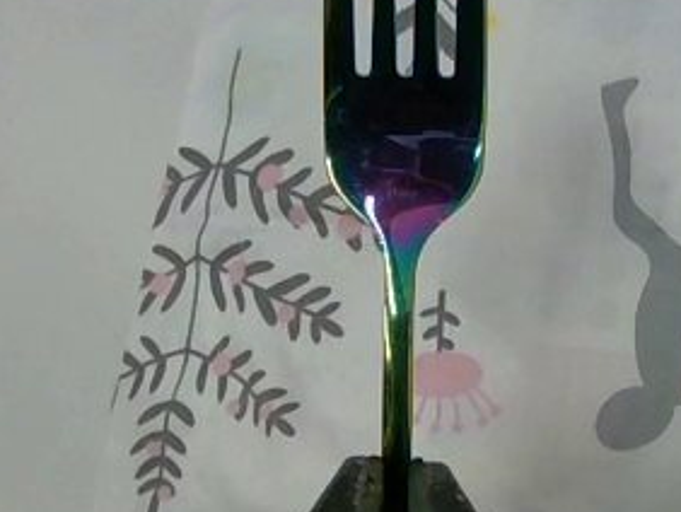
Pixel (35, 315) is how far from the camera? 0.261 metres.
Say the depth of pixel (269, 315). 0.220 metres.
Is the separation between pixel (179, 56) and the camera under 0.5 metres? Yes.
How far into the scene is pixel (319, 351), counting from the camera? 0.211 metres.
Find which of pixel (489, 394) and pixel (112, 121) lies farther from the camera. Pixel (112, 121).
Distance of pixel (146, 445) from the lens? 0.229 metres.
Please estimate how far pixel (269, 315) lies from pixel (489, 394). 0.058 metres.
